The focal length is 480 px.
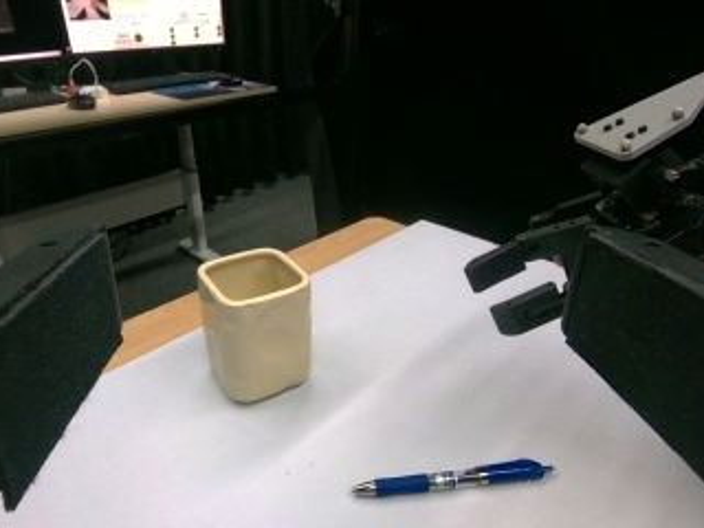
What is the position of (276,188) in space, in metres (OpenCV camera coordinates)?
(-0.448, -0.444, 2.767)

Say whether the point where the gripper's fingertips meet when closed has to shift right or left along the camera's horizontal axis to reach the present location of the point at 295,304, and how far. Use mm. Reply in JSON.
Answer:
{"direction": "left", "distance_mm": 45}

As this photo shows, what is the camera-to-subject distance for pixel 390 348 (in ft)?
1.600

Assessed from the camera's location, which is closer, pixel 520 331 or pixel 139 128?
pixel 520 331

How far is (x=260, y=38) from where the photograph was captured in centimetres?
237.8

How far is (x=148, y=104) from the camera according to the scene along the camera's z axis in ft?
4.154

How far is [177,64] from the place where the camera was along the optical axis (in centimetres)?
206.0

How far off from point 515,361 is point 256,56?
91.39 inches

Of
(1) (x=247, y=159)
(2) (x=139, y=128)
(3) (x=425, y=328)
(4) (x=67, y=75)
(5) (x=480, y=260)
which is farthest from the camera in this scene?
(1) (x=247, y=159)

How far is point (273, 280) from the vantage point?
445 millimetres

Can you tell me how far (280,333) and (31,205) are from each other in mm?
1864

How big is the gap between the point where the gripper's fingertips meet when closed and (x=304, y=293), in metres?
0.277

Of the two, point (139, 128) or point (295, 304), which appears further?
point (139, 128)

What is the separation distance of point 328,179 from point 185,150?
581mm

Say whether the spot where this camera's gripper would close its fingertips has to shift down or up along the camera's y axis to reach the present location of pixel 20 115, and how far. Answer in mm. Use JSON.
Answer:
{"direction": "up", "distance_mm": 379}

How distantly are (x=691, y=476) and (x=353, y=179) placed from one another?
137.6cm

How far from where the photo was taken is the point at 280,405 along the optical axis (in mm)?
413

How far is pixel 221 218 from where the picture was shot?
2.371 metres

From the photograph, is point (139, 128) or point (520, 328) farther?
point (139, 128)

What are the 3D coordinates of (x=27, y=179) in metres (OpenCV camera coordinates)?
(-1.253, -0.328, 1.729)

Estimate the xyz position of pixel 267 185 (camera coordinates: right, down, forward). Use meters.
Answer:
(-0.495, -0.452, 2.734)

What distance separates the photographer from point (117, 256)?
6.638ft

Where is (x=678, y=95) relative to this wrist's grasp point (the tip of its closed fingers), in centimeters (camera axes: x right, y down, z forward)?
(18.1, -9.6, 17.0)

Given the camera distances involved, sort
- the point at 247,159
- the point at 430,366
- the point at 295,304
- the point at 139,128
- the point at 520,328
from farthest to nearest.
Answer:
1. the point at 247,159
2. the point at 139,128
3. the point at 430,366
4. the point at 295,304
5. the point at 520,328

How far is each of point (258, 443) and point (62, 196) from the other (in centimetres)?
190.6

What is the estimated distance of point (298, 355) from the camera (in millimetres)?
409

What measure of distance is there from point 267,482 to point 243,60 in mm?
2353
